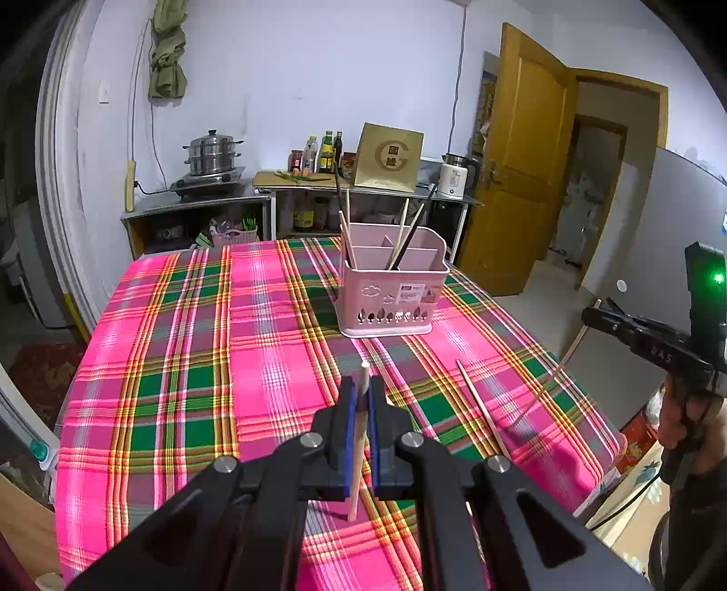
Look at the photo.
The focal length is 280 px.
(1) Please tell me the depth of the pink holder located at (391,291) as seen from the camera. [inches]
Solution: 14.7
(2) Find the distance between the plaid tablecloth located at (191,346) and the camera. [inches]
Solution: 13.5
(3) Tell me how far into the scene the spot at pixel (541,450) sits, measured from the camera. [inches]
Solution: 10.4
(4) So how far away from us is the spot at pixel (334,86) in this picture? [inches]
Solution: 46.9
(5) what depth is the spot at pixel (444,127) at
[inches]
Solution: 58.0
